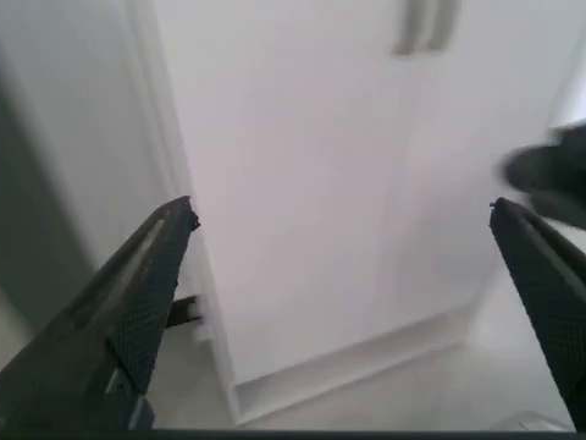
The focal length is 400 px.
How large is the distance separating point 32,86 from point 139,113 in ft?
0.375

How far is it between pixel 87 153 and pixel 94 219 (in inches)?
4.01

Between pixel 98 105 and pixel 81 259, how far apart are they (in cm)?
24.1

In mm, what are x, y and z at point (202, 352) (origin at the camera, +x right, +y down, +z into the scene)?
(-176, 259, 783)

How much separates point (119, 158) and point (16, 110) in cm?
11.9

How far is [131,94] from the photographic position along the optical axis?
1.639ft

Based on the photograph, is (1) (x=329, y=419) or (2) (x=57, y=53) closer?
(2) (x=57, y=53)

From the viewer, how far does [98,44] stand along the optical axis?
45.6cm

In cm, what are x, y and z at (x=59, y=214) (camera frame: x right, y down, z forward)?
(-31.7, -0.7, 55.4)

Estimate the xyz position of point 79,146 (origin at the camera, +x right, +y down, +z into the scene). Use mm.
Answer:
(-267, -93, 511)

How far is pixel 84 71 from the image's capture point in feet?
1.530

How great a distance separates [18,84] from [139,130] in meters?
0.132

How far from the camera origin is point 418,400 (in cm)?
68.2

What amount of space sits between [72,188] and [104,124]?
0.334ft

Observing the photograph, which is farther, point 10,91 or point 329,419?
point 329,419

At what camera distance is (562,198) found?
1.185 feet

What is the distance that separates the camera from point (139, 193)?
1.889 feet

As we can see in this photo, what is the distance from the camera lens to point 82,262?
0.606 meters

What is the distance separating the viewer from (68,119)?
0.490 m

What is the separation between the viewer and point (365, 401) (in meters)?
0.687
